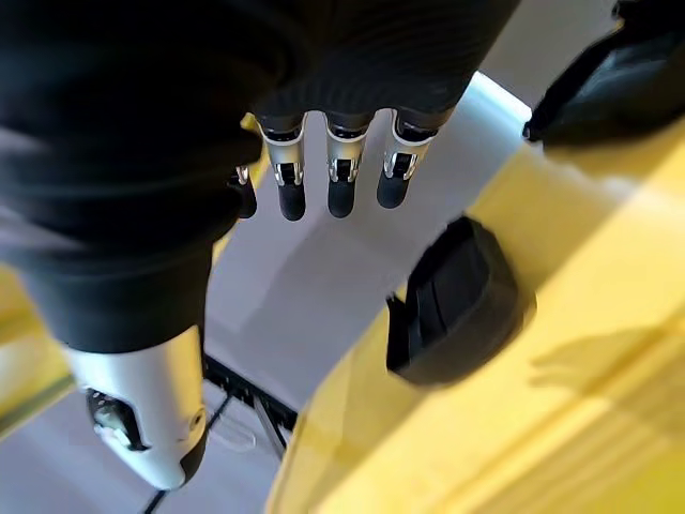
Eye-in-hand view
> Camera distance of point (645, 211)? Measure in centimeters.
19.4 centimeters
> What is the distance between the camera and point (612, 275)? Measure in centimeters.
18.6 centimeters
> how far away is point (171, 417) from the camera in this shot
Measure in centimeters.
7.7 centimeters
